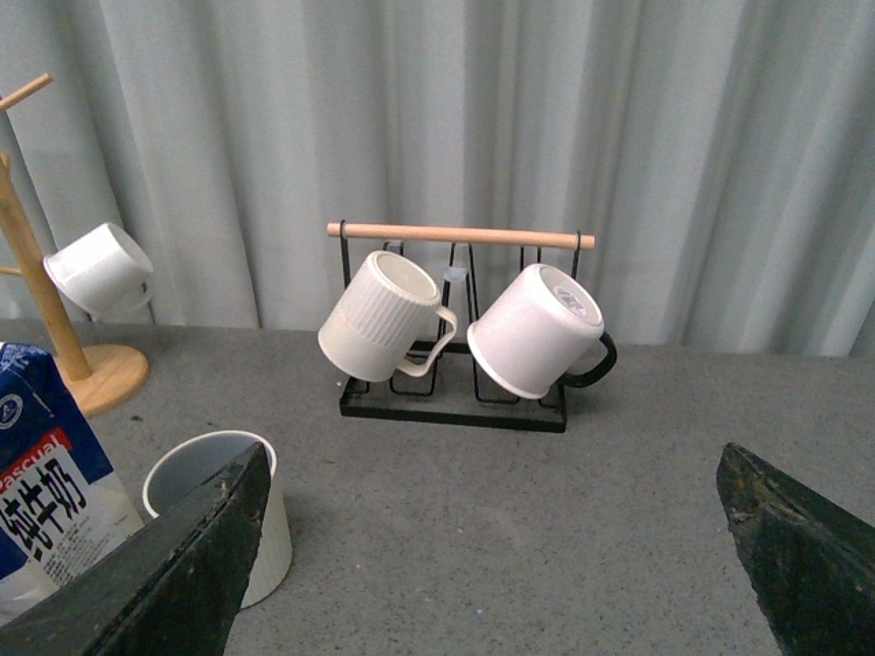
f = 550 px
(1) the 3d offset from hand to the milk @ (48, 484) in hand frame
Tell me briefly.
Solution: 21.1 cm to the left, 13.9 cm down and 12.7 cm forward, relative to the hand.
